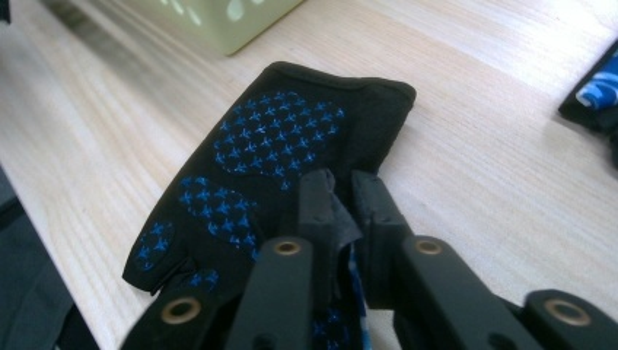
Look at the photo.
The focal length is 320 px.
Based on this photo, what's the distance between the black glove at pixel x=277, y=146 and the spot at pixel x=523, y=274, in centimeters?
About 9 centimeters.

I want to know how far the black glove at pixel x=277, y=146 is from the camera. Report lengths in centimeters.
That's 12 centimeters.

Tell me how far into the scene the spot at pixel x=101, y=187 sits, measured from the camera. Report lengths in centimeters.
14 centimeters.

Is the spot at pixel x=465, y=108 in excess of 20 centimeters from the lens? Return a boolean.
false

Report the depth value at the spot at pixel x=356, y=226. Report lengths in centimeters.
8 centimeters from the camera.

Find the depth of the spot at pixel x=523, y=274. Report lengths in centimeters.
Approximately 10 centimeters.

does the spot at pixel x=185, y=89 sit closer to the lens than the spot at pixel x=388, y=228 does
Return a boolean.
false

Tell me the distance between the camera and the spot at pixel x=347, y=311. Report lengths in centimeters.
I'd estimate 8 centimeters.

